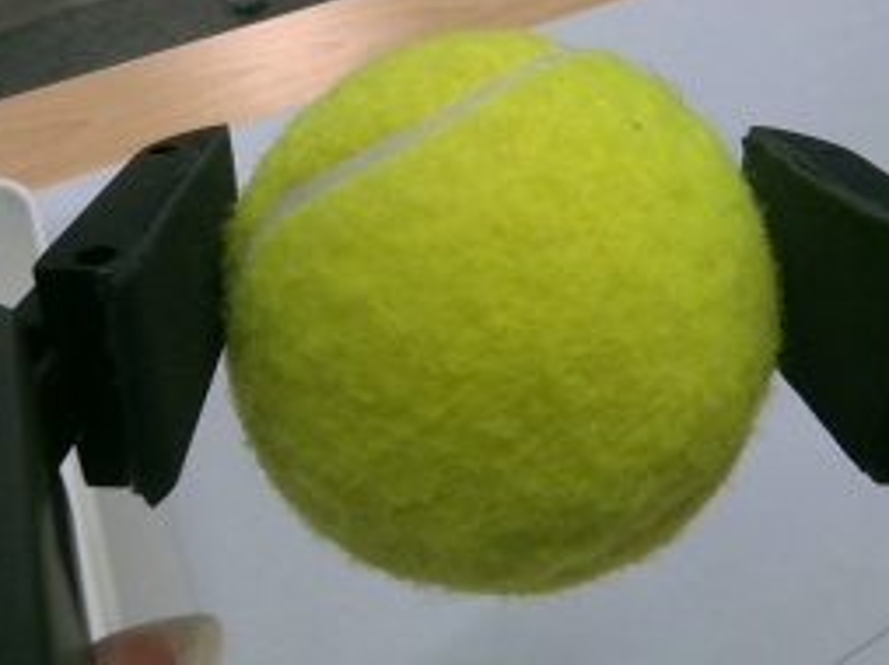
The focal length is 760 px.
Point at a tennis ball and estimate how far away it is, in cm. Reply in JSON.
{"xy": [502, 281], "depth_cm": 7.4}
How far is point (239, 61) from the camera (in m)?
0.43
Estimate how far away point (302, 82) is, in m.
0.42
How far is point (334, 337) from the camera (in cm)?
7.9
